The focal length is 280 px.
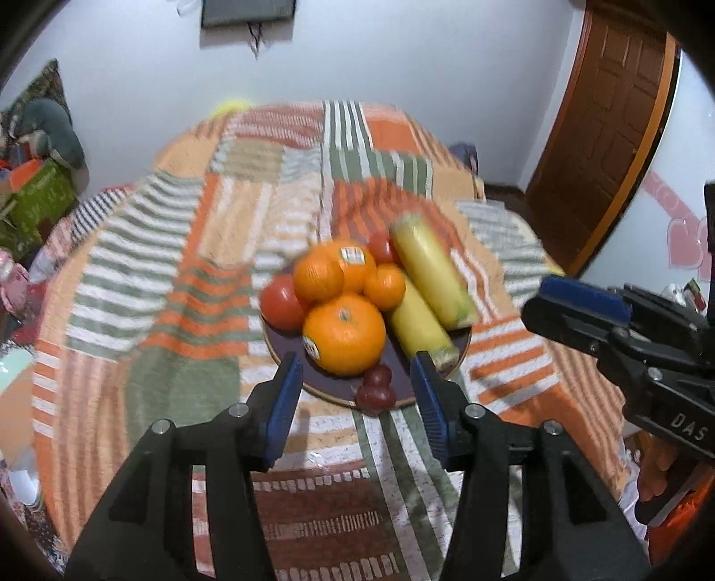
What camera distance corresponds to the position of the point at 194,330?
8.48 inches

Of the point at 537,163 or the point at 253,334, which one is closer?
the point at 253,334

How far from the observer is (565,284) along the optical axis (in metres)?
0.119

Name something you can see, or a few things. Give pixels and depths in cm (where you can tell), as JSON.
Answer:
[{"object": "dark round plate", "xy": [290, 343], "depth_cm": 21.4}, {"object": "wooden door", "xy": [612, 111]}, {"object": "red tomato", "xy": [279, 301], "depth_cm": 20.5}, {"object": "largest orange", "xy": [343, 332], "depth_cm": 18.7}]

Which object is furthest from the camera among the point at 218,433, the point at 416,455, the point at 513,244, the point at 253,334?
the point at 513,244

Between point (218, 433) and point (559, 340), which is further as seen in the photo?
point (559, 340)

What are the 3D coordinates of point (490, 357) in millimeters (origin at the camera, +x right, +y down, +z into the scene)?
(123, 64, 230)

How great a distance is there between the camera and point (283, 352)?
8.07 inches

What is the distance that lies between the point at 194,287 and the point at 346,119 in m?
0.523

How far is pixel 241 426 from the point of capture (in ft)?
0.223

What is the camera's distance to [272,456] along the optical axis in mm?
68

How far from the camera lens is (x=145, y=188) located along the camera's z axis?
28.0 cm

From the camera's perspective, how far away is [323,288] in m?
0.194

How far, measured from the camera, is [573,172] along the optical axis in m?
1.380

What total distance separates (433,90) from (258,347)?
5.078 ft

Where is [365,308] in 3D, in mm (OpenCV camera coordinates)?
(5, 14, 204)

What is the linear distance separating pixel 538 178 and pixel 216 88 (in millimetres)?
2210

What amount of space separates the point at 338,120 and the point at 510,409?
2.056ft
